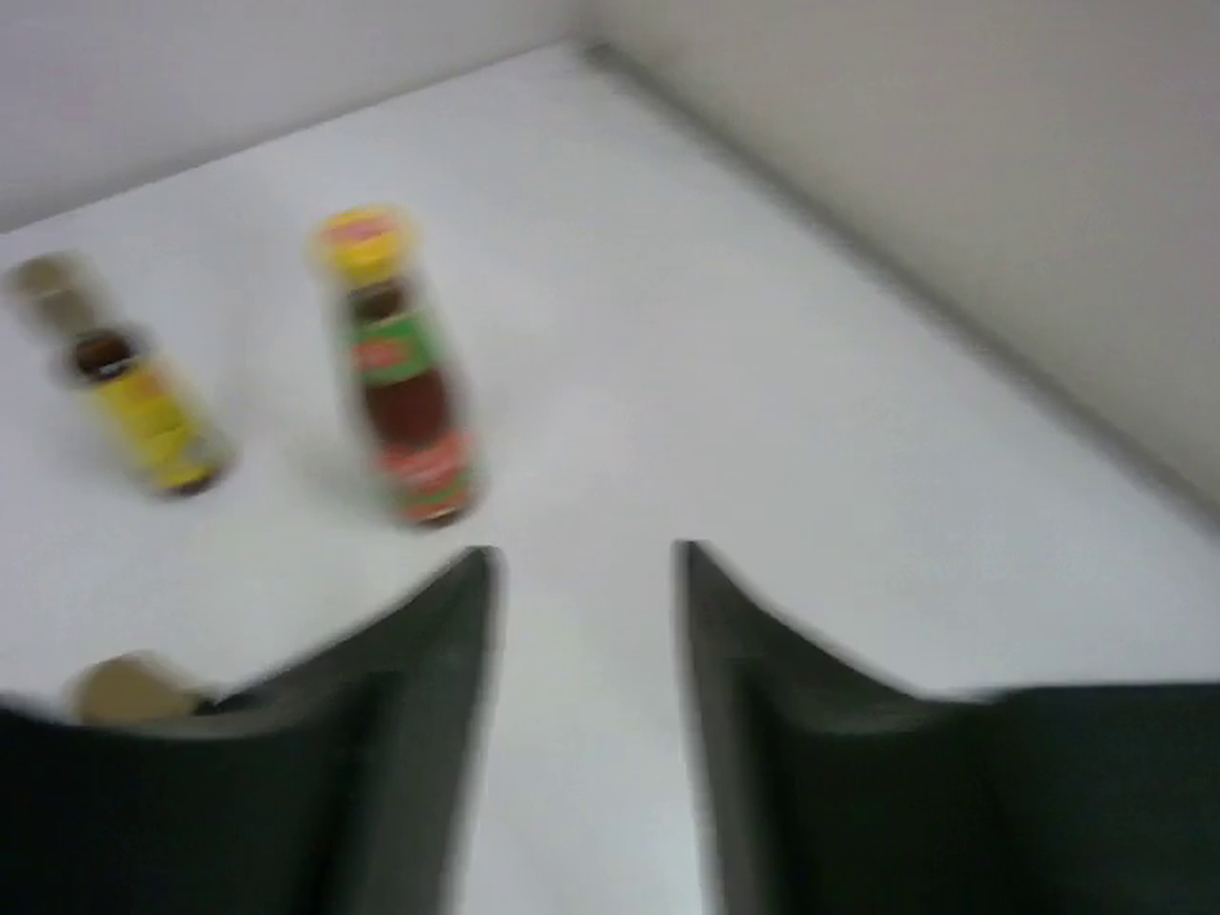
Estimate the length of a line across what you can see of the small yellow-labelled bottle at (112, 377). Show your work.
True size ≈ 3.2 cm
Edge pixels: (89, 395), (148, 350)
Apparent size = √((148 - 89)² + (395 - 350)²) = 74 px
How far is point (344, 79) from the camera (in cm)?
60.9
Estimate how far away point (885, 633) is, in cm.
39.5
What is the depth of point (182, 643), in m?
0.37
